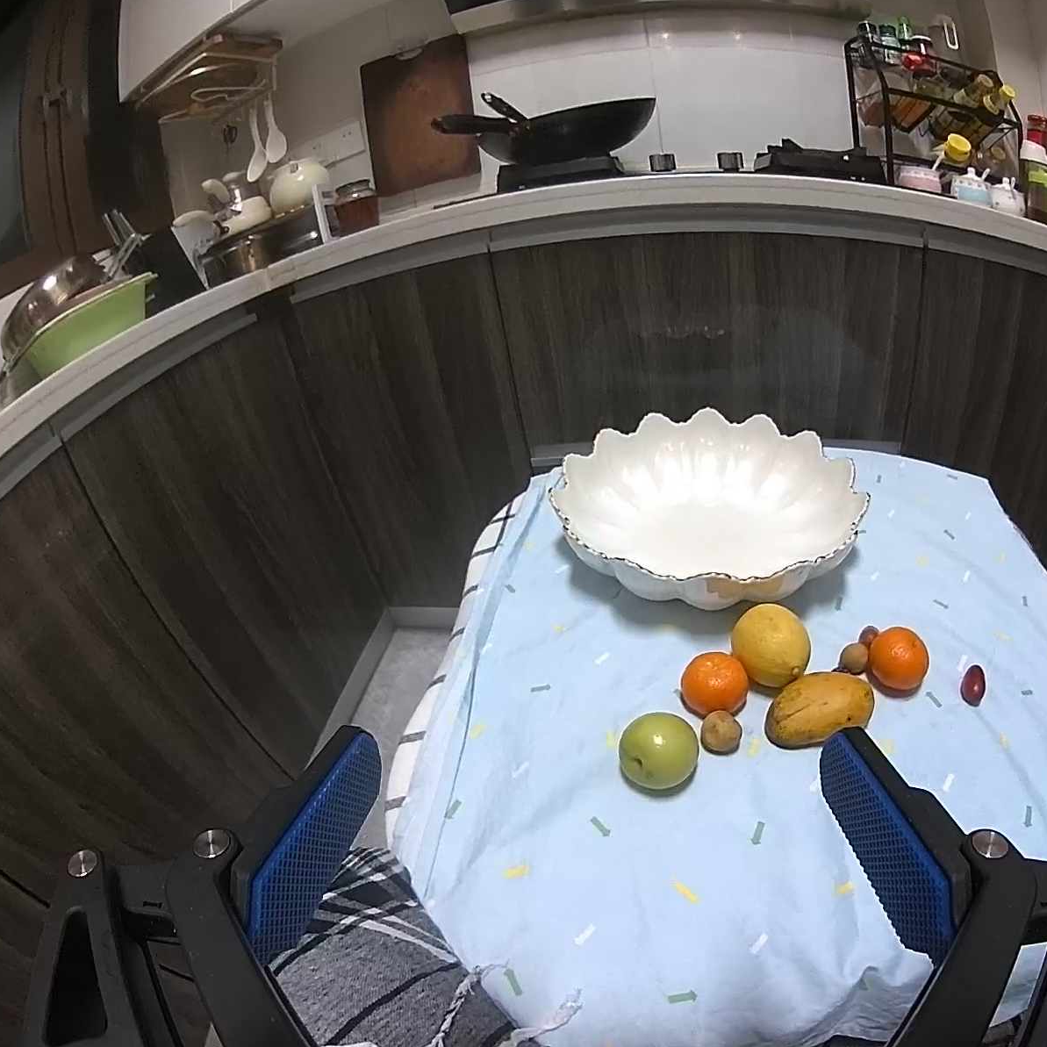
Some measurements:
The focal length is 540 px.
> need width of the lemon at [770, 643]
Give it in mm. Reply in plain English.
The estimated width of the lemon at [770, 643] is 50 millimetres.
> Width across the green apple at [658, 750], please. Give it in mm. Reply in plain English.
Measured across, the green apple at [658, 750] comes to 49 millimetres.
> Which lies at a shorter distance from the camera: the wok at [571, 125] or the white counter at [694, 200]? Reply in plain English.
Between the wok at [571, 125] and the white counter at [694, 200], the one more in the foreground is the white counter.
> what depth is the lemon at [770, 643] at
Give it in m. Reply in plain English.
Looking through the camera, the lemon at [770, 643] is about 0.347 metres away.
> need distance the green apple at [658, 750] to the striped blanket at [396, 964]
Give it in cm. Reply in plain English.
The distance from the green apple at [658, 750] to the striped blanket at [396, 964] is 19.0 centimetres.
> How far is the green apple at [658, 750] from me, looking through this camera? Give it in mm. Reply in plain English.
The green apple at [658, 750] appears at a camera distance of 302 millimetres.
